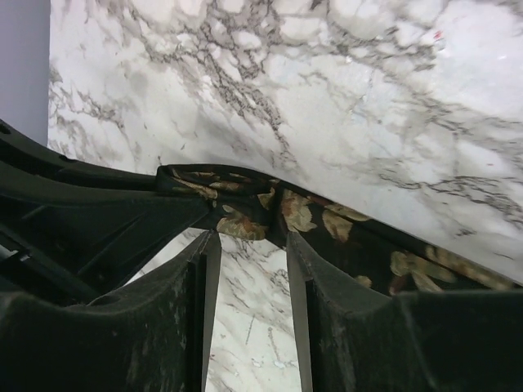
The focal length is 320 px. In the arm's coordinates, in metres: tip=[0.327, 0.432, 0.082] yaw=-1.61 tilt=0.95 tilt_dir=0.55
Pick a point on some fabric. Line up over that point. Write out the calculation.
Fabric: pixel (257, 206)
Going straight down, the gripper lands at: (306, 222)
Offset right in the image ≈ -0.029 m
Offset up in the image ≈ 0.009 m
Image right, in the arm's axes = (cos(yaw), sin(yaw)) = (cos(-1.61), sin(-1.61)) = (-0.039, -0.999)
Image up, in the arm's axes = (-sin(yaw), cos(yaw)) = (0.999, -0.039)
Move = offset right * image right + offset up * image up = -0.029 * (-0.039, -0.999) + 0.009 * (0.999, -0.039) = (0.010, 0.029) m
Goal = tip + move = (0.327, 0.432) + (0.010, 0.029) = (0.337, 0.461) m
Length of the move = sqrt(0.010^2 + 0.029^2) = 0.031 m
Already lined up (within 0.02 m)? 0.031 >= 0.02, so no
